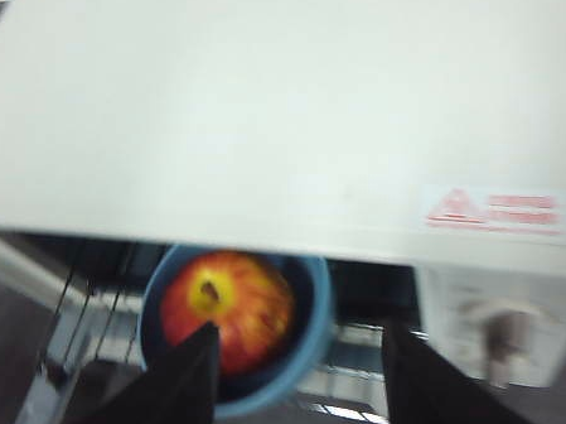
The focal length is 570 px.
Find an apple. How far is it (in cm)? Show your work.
Position in the image: (232, 289)
Edge pixels: (175, 278), (282, 340)
Apparent span = √((282 - 175)² + (340 - 278)²) = 124 px
True span ≈ 5.8 cm
Distance from the camera = focal length × true span / apparent span = 570 × 5.8 / 124 = 26.7 cm
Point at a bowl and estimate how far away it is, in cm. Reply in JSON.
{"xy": [243, 394], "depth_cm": 26.5}
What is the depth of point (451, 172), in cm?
23.3
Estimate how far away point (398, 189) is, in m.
0.235
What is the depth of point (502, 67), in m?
0.252
